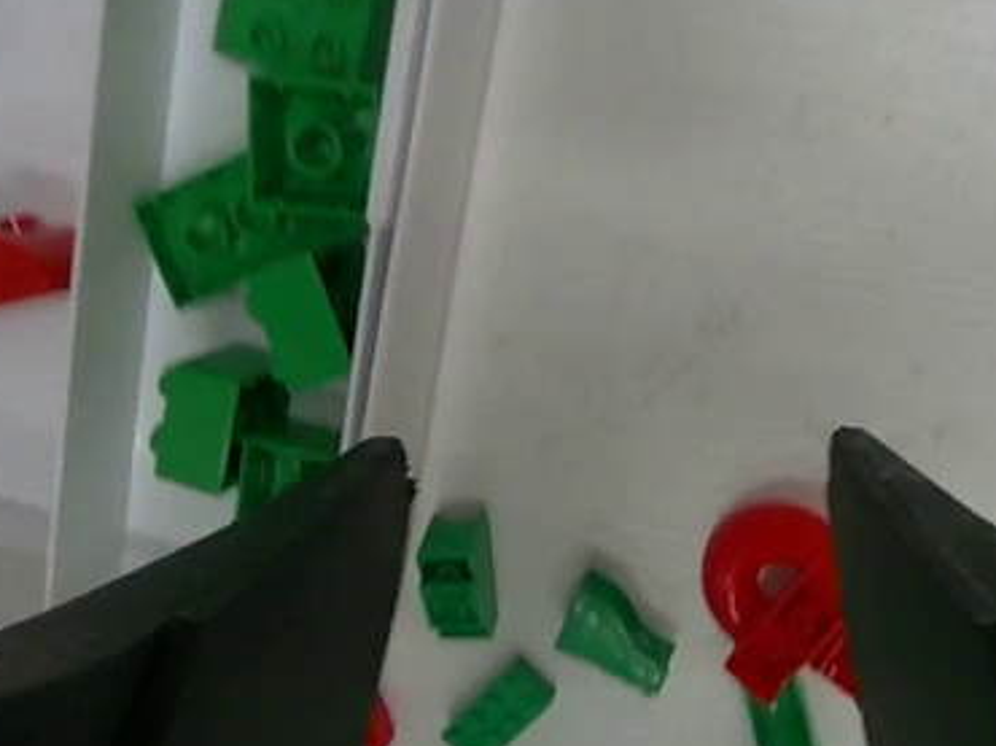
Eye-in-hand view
**Sweeping the tiny green lego @ [483, 728] away from the small green brick @ [222, 391] means moving it which way in the image, left or right?
(A) left
(B) right**
B

**A list of the two items meant to run from right to left was accidentally written left to right. Which item heads that mistaken list, the tiny green lego @ [483, 728] or the small green brick @ [222, 391]?
(A) the tiny green lego
(B) the small green brick**
B

